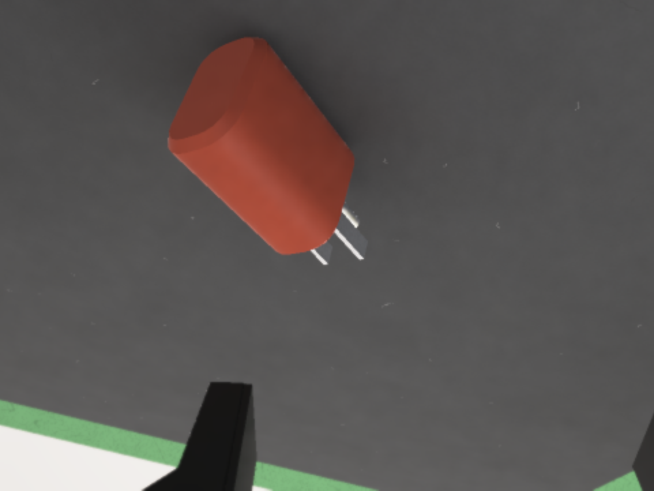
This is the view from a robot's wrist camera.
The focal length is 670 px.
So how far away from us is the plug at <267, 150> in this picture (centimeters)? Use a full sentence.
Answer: The range from the camera to the plug at <267, 150> is 15.8 centimeters.
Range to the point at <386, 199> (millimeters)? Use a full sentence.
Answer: The camera is separated from the point at <386, 199> by 214 millimeters.
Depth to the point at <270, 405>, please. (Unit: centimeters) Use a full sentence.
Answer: Seen from the camera, the point at <270, 405> lies at a depth of 41.9 centimeters.
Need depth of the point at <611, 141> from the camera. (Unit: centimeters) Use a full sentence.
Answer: From where the picture was taken, the point at <611, 141> is about 17.0 centimeters away.
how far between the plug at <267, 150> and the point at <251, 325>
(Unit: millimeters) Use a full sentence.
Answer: In the real scene, the plug at <267, 150> and the point at <251, 325> are separated by 176 millimeters, point to point.
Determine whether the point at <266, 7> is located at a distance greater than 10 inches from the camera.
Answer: No.
